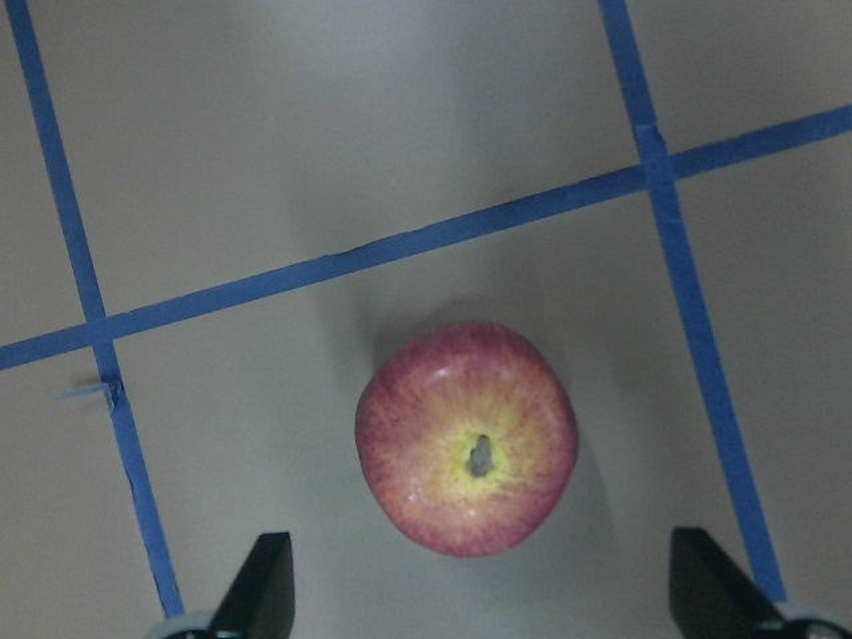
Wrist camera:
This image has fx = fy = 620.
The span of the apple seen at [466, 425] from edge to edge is 2.9 inches.
